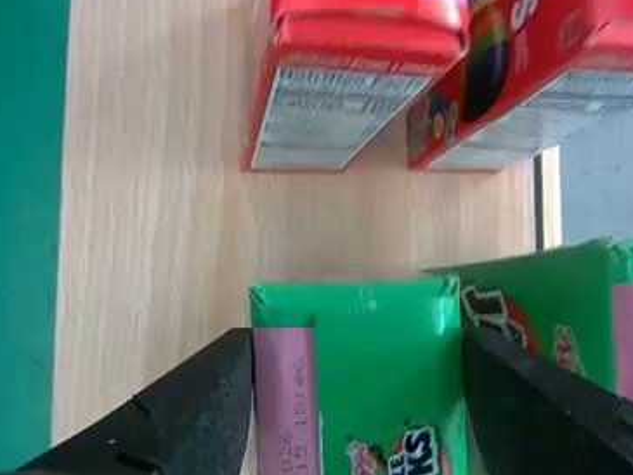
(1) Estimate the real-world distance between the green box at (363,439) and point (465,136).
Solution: About 12.5 centimeters, straight-line.
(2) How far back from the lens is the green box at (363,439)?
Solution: 9.7 centimeters.
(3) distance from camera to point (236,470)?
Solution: 8.9 centimeters.
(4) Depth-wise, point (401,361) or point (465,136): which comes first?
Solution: Point (401,361) sits closer.
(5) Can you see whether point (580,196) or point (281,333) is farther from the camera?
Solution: My answer is point (580,196).
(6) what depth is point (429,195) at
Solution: Close to 23.9 centimeters.
